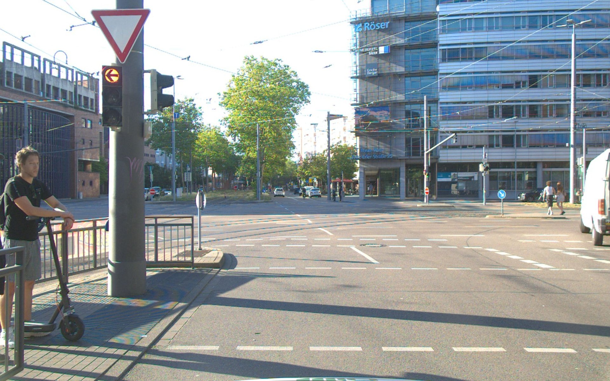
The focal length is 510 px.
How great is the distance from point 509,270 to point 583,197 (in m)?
9.52

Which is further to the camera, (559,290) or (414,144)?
(414,144)

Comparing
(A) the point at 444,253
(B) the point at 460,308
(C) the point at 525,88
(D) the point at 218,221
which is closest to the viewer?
(B) the point at 460,308

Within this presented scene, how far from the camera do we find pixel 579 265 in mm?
10617

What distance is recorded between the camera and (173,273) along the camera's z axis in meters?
9.17

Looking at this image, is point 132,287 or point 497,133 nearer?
point 132,287

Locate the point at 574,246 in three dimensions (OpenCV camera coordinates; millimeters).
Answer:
(7360, 1554, 14249)

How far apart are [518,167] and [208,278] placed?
58140mm

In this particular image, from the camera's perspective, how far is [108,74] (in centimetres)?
702

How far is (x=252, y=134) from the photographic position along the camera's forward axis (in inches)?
2676

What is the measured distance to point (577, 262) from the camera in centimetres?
1120

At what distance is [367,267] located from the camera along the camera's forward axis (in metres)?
10.3

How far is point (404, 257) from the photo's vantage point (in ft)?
38.3

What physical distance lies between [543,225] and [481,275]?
1296 cm

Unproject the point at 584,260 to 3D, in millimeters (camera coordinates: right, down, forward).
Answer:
(6121, 1559, 11440)

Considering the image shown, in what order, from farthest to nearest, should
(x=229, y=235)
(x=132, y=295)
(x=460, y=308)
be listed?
1. (x=229, y=235)
2. (x=132, y=295)
3. (x=460, y=308)

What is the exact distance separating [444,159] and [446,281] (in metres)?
53.7

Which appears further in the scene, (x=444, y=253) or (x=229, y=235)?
(x=229, y=235)

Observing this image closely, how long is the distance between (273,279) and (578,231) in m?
13.9

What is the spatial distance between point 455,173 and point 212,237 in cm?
5019

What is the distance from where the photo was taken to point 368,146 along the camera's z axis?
64.5 metres

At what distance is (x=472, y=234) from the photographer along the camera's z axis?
17.4 meters

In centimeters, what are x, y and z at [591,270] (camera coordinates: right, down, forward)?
(551, 154, 1004)
